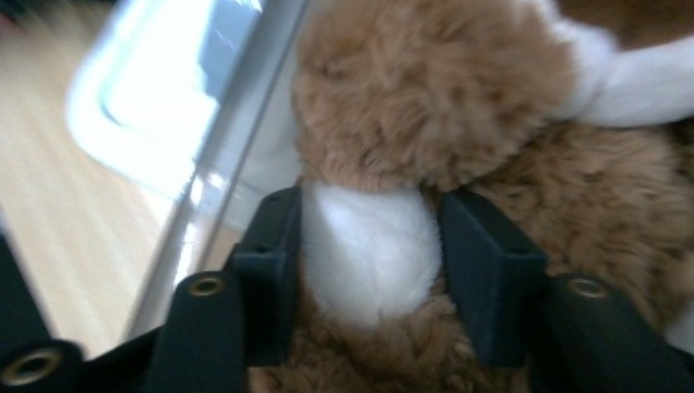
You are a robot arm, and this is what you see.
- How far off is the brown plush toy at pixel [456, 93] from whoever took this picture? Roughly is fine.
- 8 centimetres
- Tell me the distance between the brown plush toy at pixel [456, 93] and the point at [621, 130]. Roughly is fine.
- 5 centimetres
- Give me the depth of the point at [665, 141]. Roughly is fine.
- 10 centimetres
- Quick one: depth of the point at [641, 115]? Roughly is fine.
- 10 centimetres
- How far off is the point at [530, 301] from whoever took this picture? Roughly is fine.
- 7 centimetres
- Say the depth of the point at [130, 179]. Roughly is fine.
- 22 centimetres
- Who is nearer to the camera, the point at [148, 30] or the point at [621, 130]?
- the point at [621, 130]
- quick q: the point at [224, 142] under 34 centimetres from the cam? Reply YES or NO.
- YES
